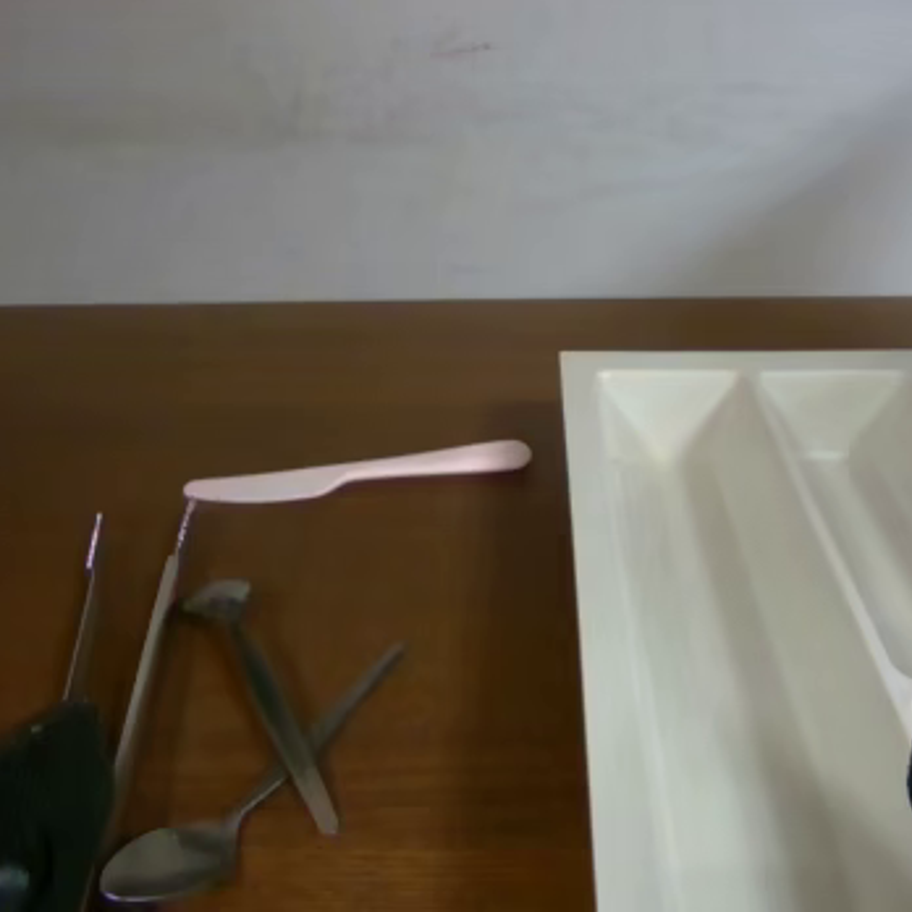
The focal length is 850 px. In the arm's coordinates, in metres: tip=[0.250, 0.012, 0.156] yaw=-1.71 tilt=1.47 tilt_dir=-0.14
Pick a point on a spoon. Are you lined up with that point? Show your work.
Spoon: at (174, 860)
Where the gripper would land if it went straight down: below the image
Offset right in the image ~ -0.106 m
Offset up in the image ~ 0.089 m
Image right, in the arm's axes = (cos(yaw), sin(yaw)) = (cos(-1.71), sin(-1.71)) = (-0.139, -0.990)
Image up, in the arm's axes = (-sin(yaw), cos(yaw)) = (0.990, -0.139)
Move = offset right * image right + offset up * image up = -0.106 * (-0.139, -0.990) + 0.089 * (0.990, -0.139) = (0.103, 0.093) m
Target = tip + move = (0.250, 0.012) + (0.103, 0.093) = (0.353, 0.105) m
Length of the move = sqrt(0.103**2 + 0.093**2) = 0.139 m
Lined up (within 0.02 m)? 0.139 >= 0.02, so no
